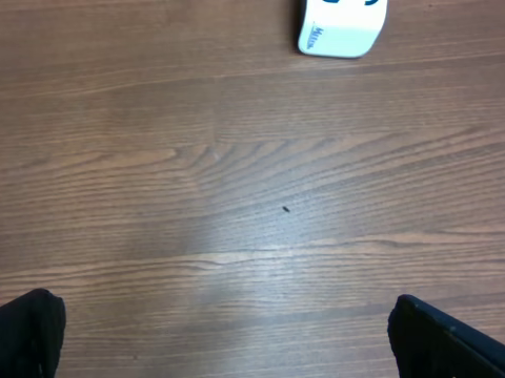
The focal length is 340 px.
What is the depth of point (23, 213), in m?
0.374
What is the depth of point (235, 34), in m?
0.436
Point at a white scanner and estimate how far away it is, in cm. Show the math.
Pixel: (343, 22)
Endpoints: (302, 28), (381, 28)
Apparent size = 381 − 302 = 79 px
True size ≈ 8.8 cm
Depth = focal length × true size ÷ apparent size = 340 × 8.8 ÷ 79 = 37.9 cm
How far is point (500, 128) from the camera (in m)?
0.415
